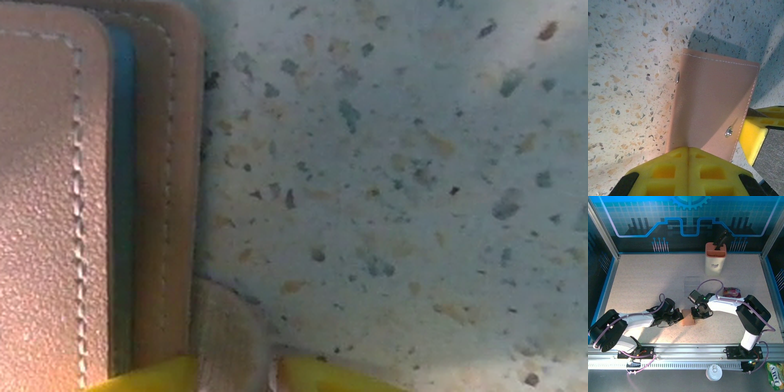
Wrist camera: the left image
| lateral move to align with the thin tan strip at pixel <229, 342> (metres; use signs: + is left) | +0.001 |
